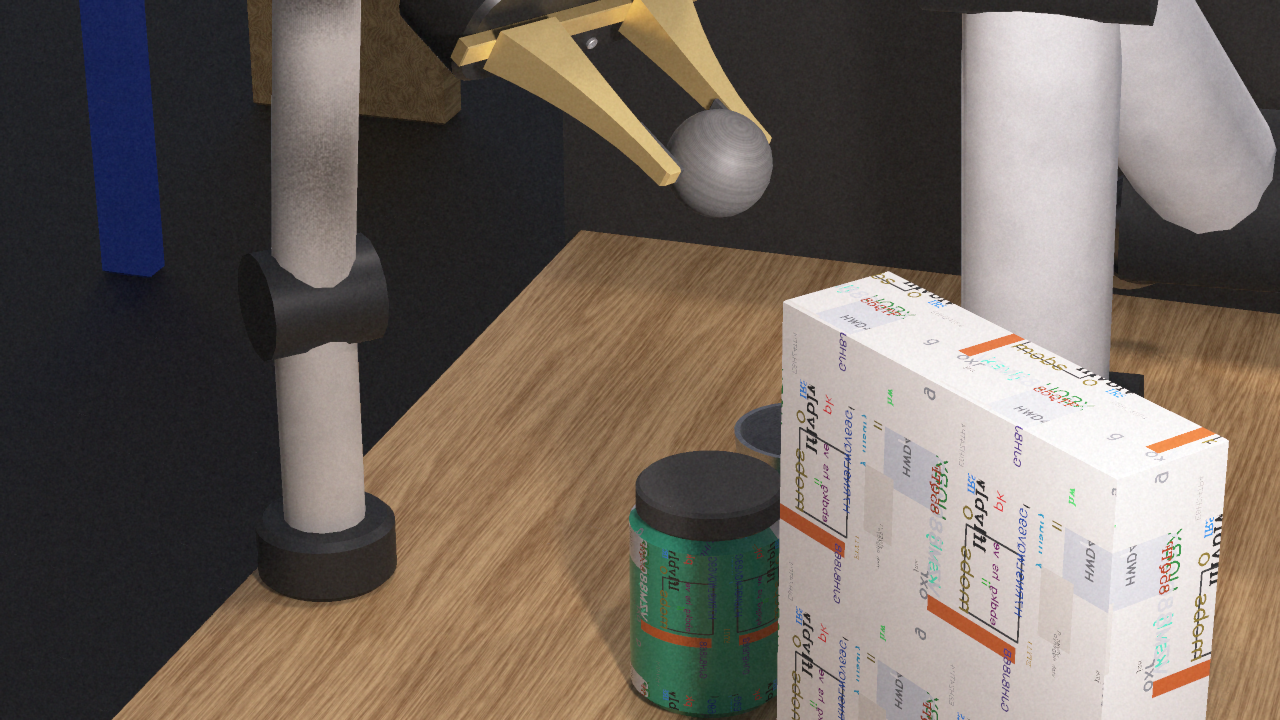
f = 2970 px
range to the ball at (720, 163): 1.07 m.
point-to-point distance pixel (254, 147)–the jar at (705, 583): 2.66 m.
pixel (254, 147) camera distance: 4.00 m.
